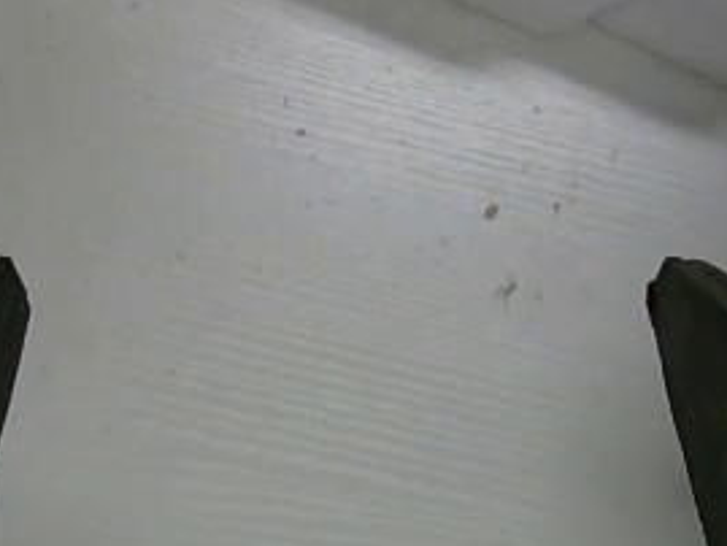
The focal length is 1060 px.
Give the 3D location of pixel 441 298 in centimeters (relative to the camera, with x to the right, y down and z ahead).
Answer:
(2.6, 0.8, 35.2)

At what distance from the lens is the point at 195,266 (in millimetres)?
328

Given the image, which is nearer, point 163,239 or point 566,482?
point 163,239

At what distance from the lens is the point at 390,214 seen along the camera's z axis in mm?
348

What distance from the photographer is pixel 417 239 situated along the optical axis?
0.350m

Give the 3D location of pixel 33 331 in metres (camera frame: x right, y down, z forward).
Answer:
(-0.096, 0.017, 0.313)

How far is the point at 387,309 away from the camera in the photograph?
346mm

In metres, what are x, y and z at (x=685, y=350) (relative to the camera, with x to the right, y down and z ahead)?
(0.042, 0.010, 0.141)

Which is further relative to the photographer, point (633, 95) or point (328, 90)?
point (633, 95)

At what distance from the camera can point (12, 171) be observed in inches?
12.30

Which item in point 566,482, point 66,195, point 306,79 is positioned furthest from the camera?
point 566,482

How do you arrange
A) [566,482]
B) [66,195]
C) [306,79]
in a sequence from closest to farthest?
[66,195]
[306,79]
[566,482]

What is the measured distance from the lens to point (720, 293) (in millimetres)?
125

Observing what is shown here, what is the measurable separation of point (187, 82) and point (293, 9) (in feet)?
0.141

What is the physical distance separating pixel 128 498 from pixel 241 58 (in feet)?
0.455

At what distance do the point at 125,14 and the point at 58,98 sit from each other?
3.4cm

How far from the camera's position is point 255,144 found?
33.5 cm

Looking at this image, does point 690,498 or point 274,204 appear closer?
point 274,204

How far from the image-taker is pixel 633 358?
373mm

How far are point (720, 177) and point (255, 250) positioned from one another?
17.6 cm

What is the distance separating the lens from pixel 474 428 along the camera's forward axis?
0.353m

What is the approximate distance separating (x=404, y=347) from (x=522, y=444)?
2.08 inches
